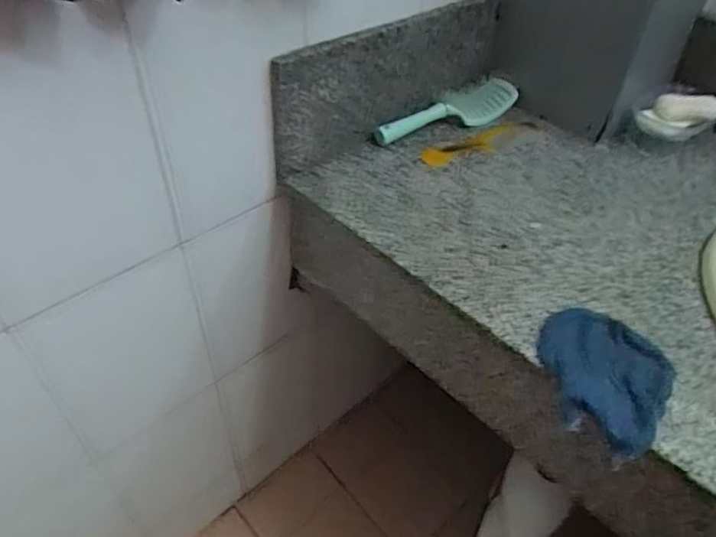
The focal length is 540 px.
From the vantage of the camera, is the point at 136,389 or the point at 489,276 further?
the point at 136,389

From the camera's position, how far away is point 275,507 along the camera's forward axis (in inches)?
42.37

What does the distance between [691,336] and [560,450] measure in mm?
170

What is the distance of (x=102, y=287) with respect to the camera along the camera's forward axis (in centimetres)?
58.4

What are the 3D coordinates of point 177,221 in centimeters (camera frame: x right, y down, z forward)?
(-20.3, -5.3, 61.1)

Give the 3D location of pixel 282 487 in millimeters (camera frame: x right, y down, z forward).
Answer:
(-153, 444, 1098)

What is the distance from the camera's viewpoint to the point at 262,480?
1.11 m

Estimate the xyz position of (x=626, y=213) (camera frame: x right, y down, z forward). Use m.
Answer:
(0.337, -0.070, 0.681)

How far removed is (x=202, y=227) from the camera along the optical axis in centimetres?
63.9

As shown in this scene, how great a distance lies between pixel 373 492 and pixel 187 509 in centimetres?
36.9

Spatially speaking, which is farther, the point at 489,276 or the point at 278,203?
the point at 278,203

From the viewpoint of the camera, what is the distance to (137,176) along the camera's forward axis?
0.55 m

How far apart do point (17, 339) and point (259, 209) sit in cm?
30.1

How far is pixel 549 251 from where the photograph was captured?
0.62 m

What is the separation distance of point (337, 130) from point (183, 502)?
2.218 ft

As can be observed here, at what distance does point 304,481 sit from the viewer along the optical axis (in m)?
1.11

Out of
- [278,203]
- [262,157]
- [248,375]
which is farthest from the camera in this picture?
[248,375]

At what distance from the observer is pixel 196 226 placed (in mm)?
631

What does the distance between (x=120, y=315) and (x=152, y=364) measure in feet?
0.37

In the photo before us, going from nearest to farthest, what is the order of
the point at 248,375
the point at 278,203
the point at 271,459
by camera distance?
the point at 278,203 < the point at 248,375 < the point at 271,459

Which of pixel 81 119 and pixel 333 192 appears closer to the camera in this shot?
pixel 81 119

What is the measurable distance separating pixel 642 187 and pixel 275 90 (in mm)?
495

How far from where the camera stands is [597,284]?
58.2 cm
